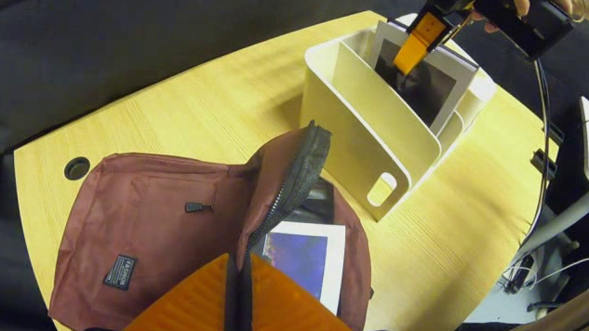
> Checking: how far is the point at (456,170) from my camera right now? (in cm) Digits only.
52.9
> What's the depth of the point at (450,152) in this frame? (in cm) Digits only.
55.2
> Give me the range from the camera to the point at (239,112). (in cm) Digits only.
56.6
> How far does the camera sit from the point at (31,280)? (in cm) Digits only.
39.0
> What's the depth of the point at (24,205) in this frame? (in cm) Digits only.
38.4
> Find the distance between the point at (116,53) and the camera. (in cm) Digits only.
42.5
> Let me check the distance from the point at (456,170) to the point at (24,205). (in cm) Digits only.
83.6
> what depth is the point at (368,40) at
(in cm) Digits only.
45.2
